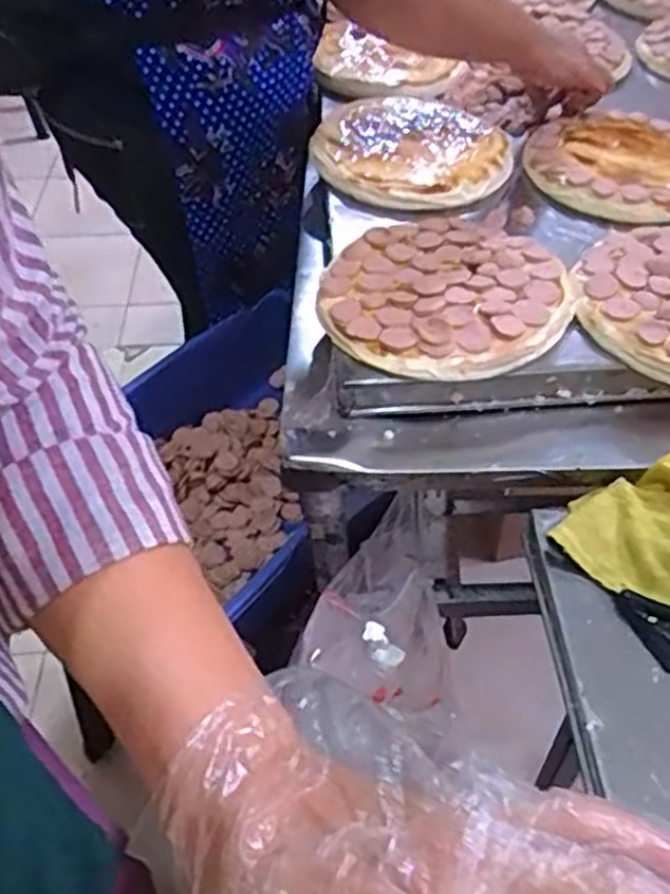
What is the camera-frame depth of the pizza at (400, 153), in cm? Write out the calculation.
Edges: (309, 153), (514, 153)
True span across the view ≈ 20.0 cm
Span in the image = 514 - 309 = 205 px
Focal length ≈ 780 px
Depth = focal length × true span / span in the image = 780 × 20.0 / 205 = 76.1 cm
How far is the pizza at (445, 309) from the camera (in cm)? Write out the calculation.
Edges: (316, 299), (576, 299)
True span across the view ≈ 20.5 cm
Span in the image = 576 - 316 = 260 px
Depth = focal length × true span / span in the image = 780 × 20.5 / 260 = 61.5 cm
